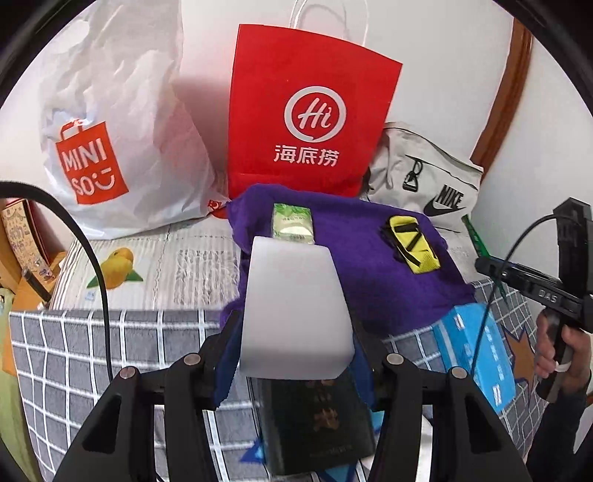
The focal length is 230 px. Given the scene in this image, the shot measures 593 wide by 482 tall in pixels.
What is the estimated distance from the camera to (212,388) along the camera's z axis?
0.215 ft

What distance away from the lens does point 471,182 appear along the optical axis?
391 mm

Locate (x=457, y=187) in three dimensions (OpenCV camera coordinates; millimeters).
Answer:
(345, -146, 371)

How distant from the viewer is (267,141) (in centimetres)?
28.2

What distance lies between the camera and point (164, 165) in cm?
20.2

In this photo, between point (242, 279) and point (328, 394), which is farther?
point (242, 279)

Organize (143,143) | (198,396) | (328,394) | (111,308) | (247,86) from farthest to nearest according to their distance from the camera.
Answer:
1. (247,86)
2. (111,308)
3. (143,143)
4. (328,394)
5. (198,396)

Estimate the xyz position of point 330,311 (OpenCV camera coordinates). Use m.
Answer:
(0.019, 0.027, 0.110)

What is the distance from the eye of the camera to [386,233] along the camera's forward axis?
344mm

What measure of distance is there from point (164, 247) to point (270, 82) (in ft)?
0.820

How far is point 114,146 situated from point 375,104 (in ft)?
1.066

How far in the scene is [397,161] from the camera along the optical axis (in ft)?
1.178

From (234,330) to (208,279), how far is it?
0.173 m

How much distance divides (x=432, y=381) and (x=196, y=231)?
0.306m

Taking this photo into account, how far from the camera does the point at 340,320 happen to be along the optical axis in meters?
0.108

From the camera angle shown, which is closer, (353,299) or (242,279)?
(242,279)

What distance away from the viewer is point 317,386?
0.462ft

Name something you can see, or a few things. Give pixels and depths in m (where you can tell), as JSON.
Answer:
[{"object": "blue tissue pack", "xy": [491, 355]}, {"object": "white Miniso plastic bag", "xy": [111, 141]}, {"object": "red paper bag", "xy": [308, 130], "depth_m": 0.276}, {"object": "small green tissue pack", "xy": [293, 224], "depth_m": 0.286}, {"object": "grey checked bedcover", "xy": [74, 356]}, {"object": "dark packet", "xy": [319, 423], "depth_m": 0.124}]
